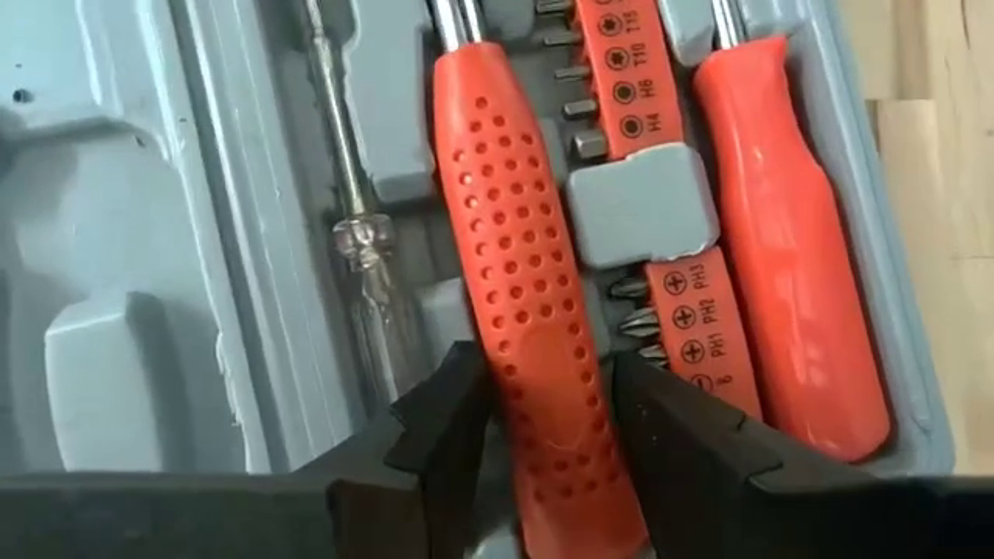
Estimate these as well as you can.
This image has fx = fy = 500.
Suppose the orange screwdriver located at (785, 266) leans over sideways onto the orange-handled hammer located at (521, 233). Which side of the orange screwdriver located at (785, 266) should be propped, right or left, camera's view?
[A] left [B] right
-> A
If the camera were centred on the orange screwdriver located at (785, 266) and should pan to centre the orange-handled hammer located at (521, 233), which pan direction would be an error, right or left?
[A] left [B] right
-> B
